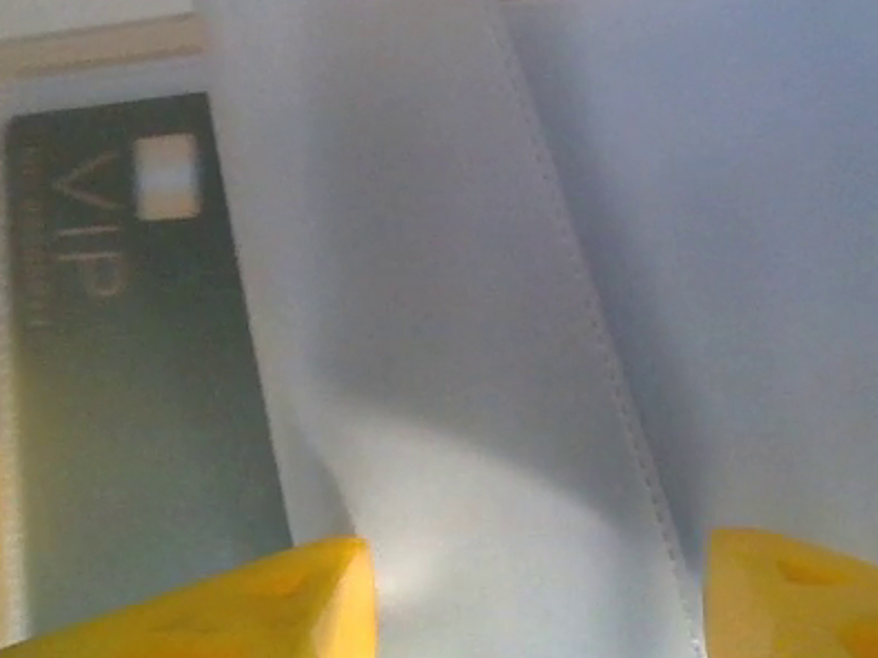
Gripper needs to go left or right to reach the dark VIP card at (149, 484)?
Left.
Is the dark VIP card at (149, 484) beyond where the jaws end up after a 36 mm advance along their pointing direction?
No.
